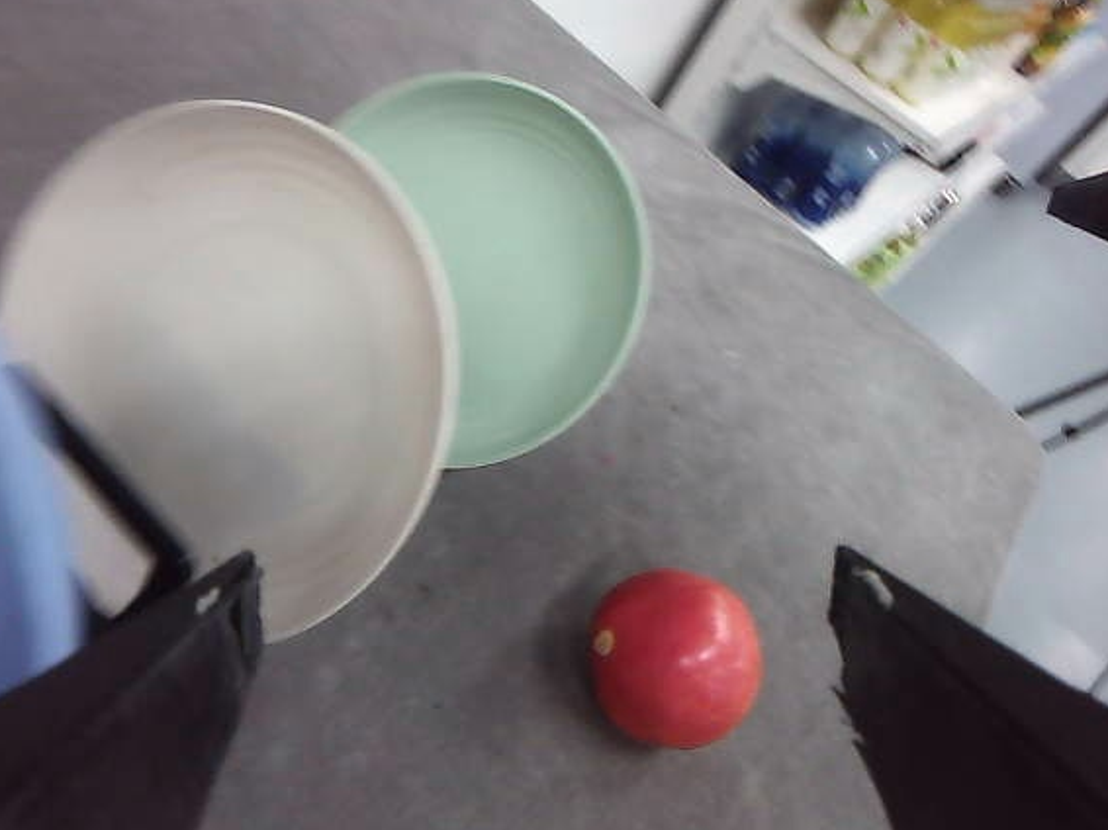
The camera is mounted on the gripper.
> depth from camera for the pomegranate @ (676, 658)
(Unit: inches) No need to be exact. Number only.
16
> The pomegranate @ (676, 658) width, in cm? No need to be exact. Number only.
8
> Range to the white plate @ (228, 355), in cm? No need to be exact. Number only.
37
